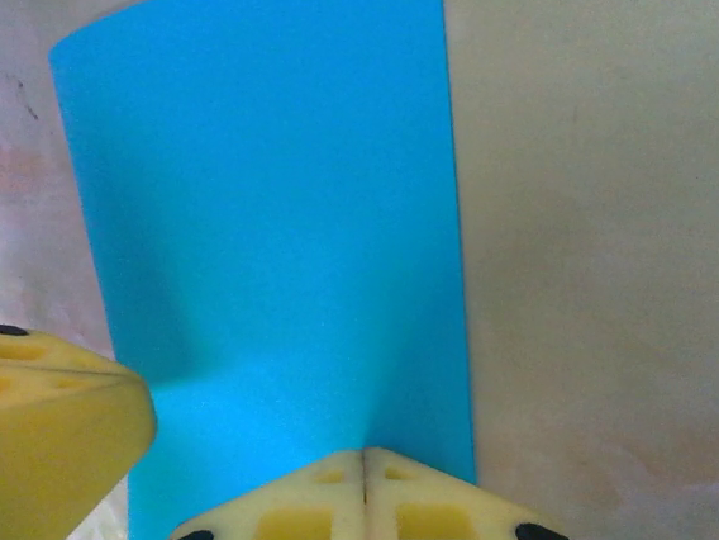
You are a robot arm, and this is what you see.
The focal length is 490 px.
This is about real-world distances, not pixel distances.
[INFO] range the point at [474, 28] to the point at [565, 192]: 2.5 centimetres
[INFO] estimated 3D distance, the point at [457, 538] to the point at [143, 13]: 11.2 centimetres
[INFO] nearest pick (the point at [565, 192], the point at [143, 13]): the point at [565, 192]
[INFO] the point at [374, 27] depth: 7.3 centimetres
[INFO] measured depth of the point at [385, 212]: 7.9 centimetres
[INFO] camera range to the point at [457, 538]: 7.1 centimetres
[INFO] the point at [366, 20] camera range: 7.4 centimetres
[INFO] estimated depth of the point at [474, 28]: 6.6 centimetres
